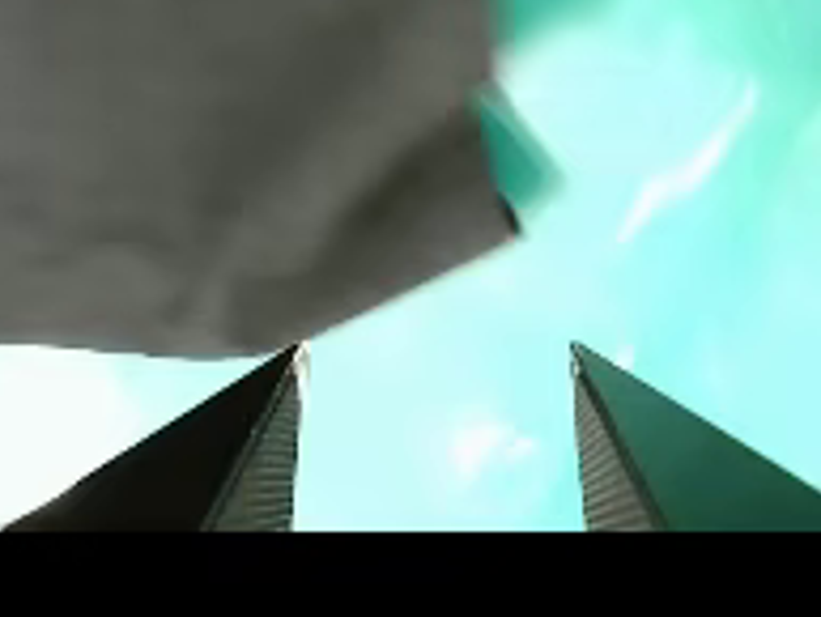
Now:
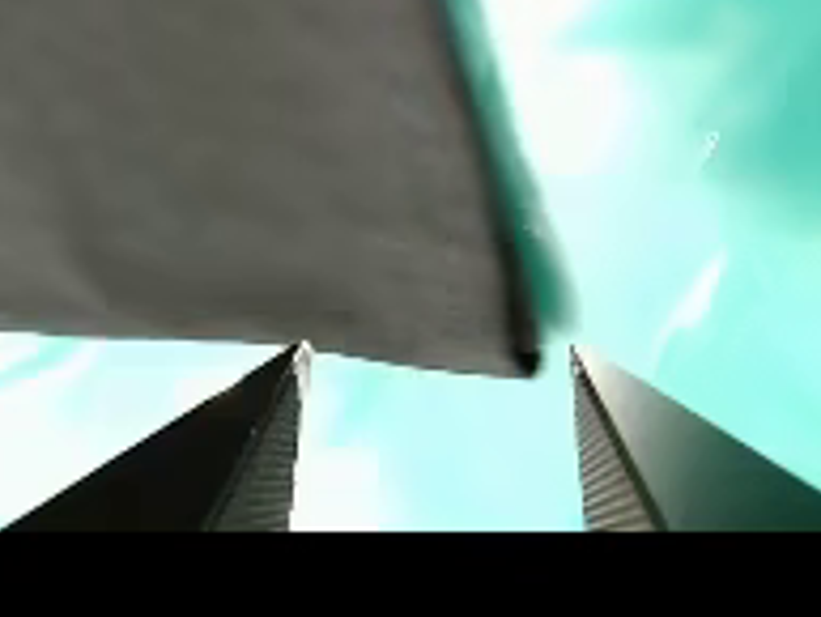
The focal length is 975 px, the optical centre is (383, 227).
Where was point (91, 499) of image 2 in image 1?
on the gripper
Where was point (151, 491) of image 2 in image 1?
on the gripper
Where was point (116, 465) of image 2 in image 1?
on the gripper
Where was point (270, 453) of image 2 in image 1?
on the gripper
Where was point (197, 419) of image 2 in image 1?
on the gripper
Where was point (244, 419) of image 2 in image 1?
on the gripper
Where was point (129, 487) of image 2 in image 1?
on the gripper
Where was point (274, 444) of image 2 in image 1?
on the gripper
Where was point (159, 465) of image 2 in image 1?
on the gripper
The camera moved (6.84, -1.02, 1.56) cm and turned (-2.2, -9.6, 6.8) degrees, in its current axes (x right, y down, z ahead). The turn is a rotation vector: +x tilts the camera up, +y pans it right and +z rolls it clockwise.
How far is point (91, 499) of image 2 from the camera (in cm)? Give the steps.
Same point in image 1: it moves with the camera, so can't triangulate
Estimated depth ~ 11.0 cm
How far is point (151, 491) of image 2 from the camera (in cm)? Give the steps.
Same point in image 1: it moves with the camera, so can't triangulate
Estimated depth ~ 11.2 cm
